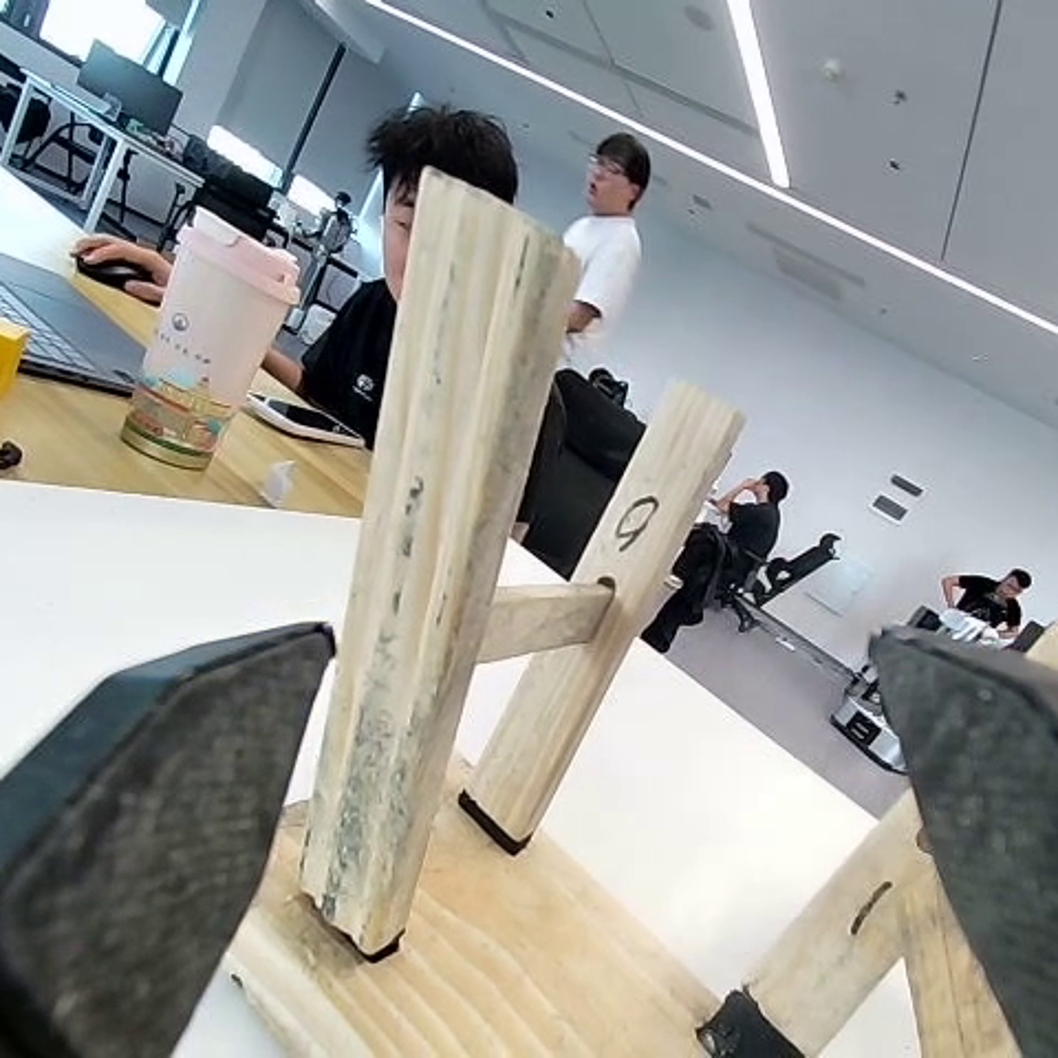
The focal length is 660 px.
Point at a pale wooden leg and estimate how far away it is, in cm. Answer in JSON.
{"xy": [688, 439], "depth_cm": 25.3}
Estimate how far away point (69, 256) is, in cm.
79.8
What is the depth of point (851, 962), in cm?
25.8
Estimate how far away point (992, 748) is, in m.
0.070
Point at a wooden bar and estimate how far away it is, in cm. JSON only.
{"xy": [556, 616], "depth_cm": 23.4}
